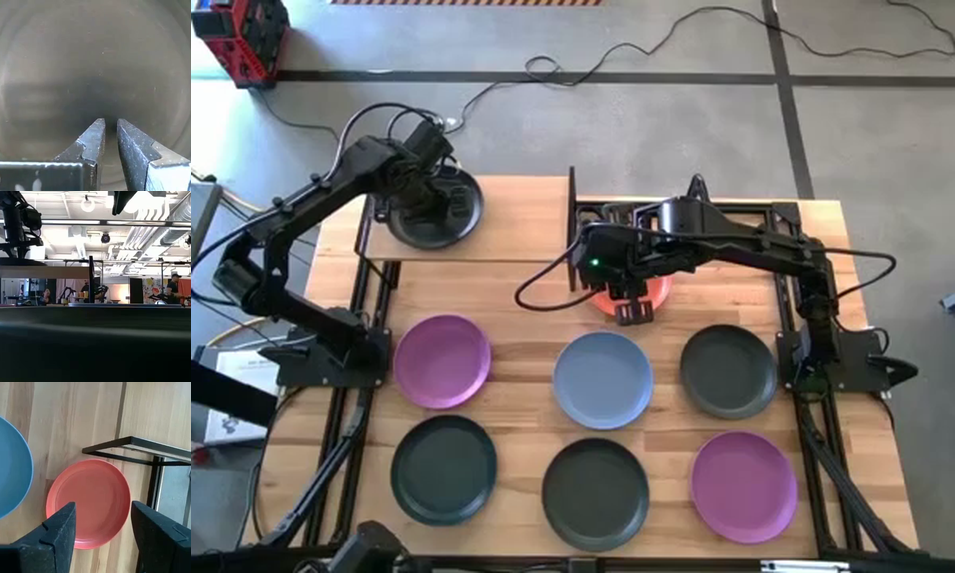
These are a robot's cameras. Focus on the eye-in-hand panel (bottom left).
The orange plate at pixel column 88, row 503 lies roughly 29.6 cm from the fingertips.
